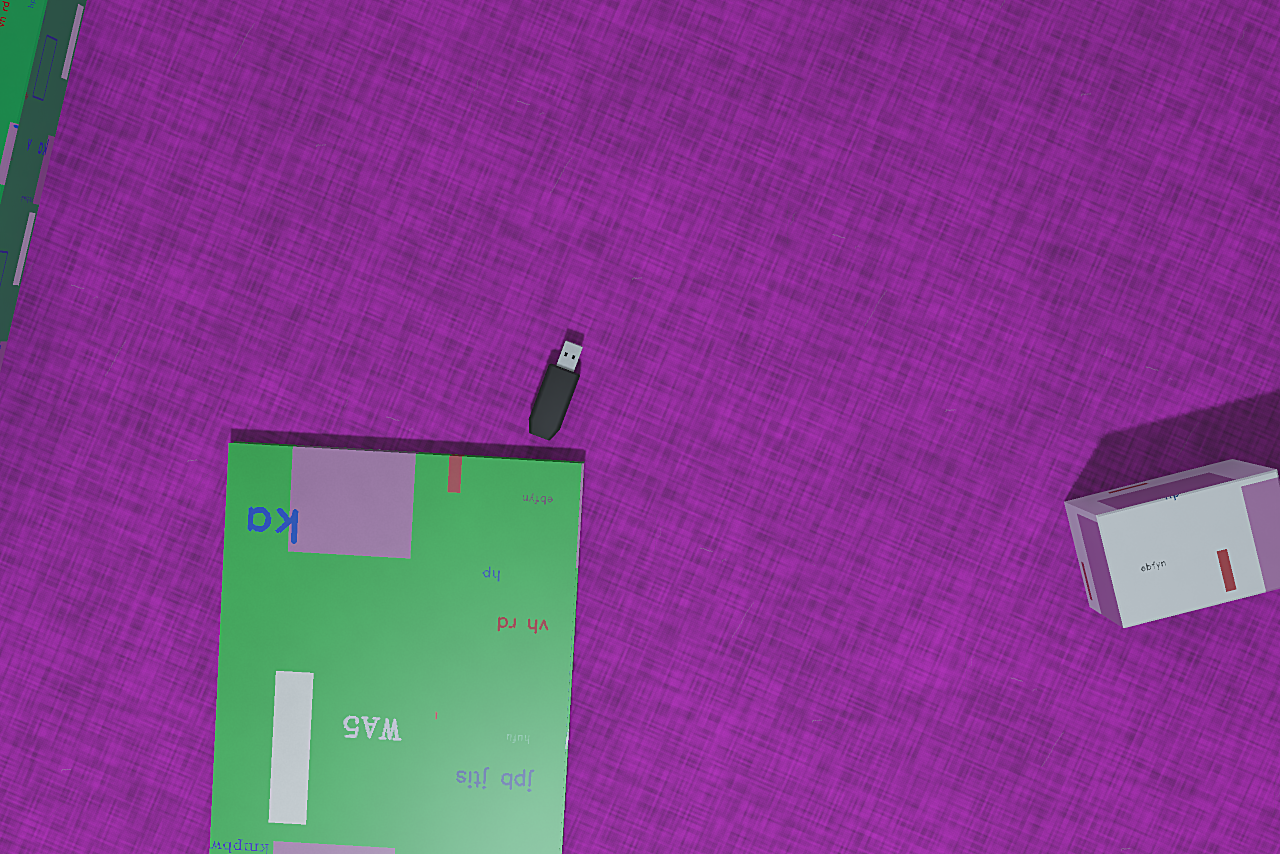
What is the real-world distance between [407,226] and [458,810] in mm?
260

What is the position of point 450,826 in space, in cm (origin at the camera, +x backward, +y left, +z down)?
(-84.0, 8.4, 17.8)

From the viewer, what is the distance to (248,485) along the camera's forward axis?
83.2 cm

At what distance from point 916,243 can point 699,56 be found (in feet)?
0.41

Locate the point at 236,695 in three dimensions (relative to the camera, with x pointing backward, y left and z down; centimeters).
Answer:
(-83.7, 17.9, 11.9)

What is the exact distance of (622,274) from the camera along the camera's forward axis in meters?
0.84

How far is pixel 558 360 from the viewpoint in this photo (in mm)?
830

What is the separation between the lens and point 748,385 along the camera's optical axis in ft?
2.76

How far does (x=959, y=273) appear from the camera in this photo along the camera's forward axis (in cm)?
83.8

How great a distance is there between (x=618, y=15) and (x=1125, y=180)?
0.773 ft

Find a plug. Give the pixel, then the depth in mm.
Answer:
(555, 393), 828 mm

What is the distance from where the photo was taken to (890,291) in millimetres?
839

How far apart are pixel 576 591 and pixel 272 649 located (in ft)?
0.45

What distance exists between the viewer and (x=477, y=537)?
0.83 meters

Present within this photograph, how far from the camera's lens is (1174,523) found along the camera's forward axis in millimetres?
784
